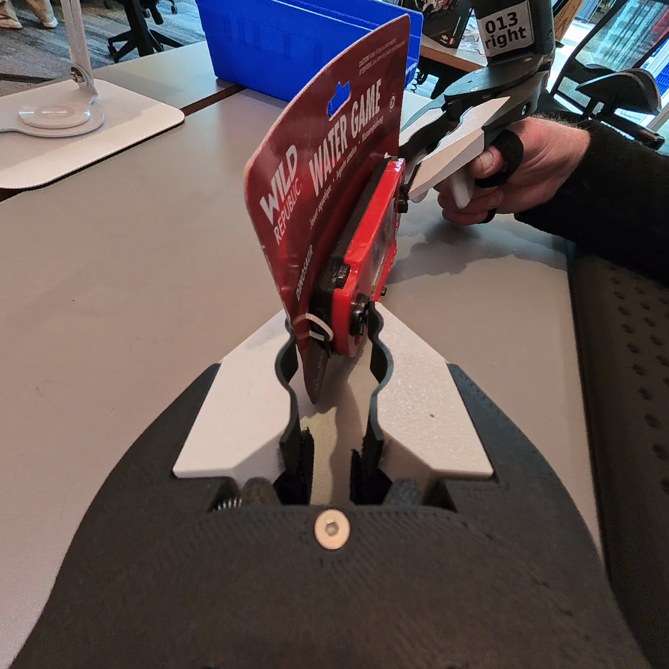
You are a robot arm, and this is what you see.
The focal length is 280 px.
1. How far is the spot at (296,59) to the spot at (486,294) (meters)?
approx. 0.415 meters
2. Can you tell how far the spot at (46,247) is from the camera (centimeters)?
approx. 22.0 centimeters
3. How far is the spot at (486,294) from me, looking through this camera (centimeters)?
approx. 26.7 centimeters
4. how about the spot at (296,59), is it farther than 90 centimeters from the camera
no
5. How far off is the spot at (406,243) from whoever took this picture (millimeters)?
approx. 292 millimeters
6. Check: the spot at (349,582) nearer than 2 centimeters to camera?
no
